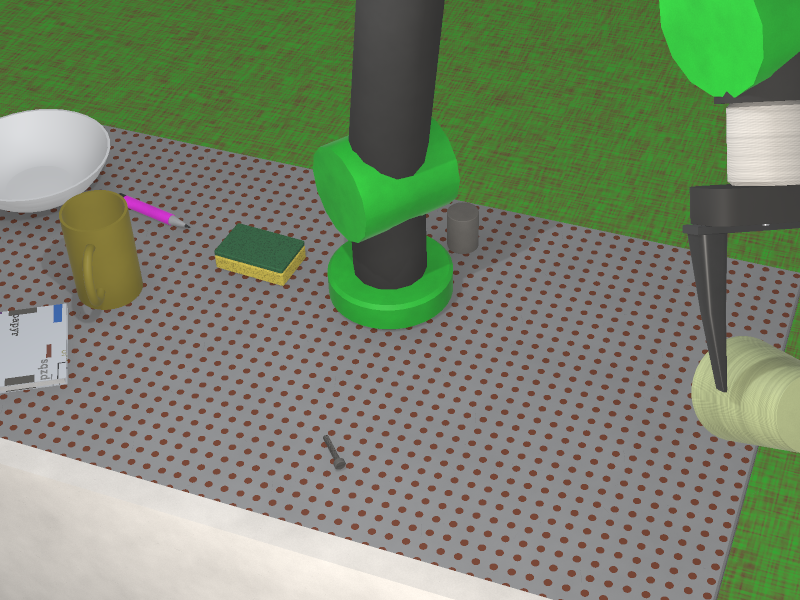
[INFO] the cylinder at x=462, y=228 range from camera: 1.6 m
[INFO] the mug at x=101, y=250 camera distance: 1.5 m
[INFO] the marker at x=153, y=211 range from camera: 1.7 m
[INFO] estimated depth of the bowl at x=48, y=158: 1.8 m
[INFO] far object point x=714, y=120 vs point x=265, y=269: point x=714, y=120
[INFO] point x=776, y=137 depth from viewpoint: 1.0 m
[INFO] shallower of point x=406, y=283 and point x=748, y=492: point x=406, y=283
